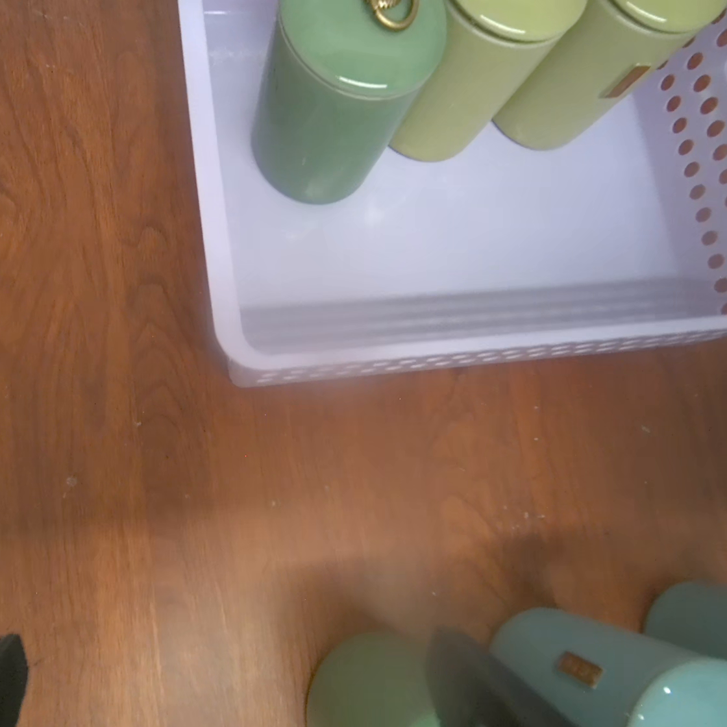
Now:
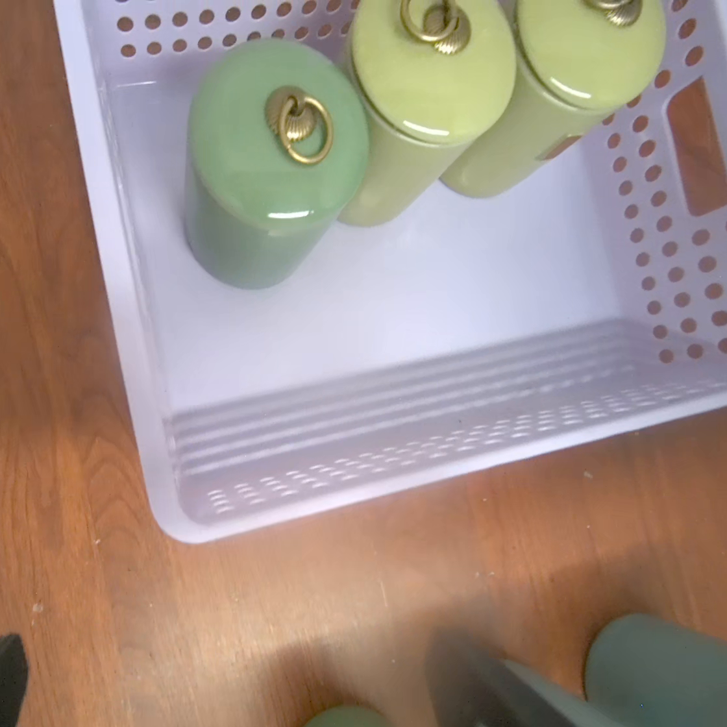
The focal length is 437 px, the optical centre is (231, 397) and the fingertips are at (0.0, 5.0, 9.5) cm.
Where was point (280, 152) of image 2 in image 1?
[368, 15]
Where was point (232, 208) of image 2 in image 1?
[314, 67]
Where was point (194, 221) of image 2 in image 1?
[263, 129]
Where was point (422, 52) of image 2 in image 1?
out of view
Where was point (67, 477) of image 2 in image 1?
[115, 357]
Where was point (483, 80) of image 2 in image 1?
out of view
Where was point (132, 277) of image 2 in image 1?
[217, 144]
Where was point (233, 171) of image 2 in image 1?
[320, 32]
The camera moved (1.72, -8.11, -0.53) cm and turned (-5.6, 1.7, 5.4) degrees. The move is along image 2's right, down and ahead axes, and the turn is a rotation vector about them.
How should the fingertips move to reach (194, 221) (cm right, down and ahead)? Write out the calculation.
Match in image 1: (263, 129)
Lens distortion: small
Without the rotation = (263, 129) rotated by (5.6, -1.7, -5.4) degrees = (223, 65)
Shift in y = 65 - 221 = -156 px
Pixels from centre = 65 - 397 = -332 px
Depth = (focal length * move down - pixels from centre * move ahead) / shift = (437 * (-8.11) - (-332) * (-0.53)) / (-156) = (-3544.07 - 175.96) / (-156) = -3720.03 / (-156) = 23.8 cm
Right of the camera: about -2.0 cm
Down from the camera: about -9.0 cm
From the fingertips = (right, down, depth) - fingertips = (-2.0, -9.0, 23.8) - (0.0, 5.0, 9.5) = (-2.0, -14.0, 14.3) cm
Between the fingers? no
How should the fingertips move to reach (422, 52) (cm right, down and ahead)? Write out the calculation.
Match in image 1: out of view, so can't triangulate
Depth by eye: about 19.1 cm
Right of the camera: about 8.4 cm
Down from the camera: about -14.2 cm
From the fingertips = (right, down, depth) - fingertips = (8.4, -14.2, 19.1) - (0.0, 5.0, 9.5) = (8.4, -19.2, 9.6) cm
Between the fingers? no
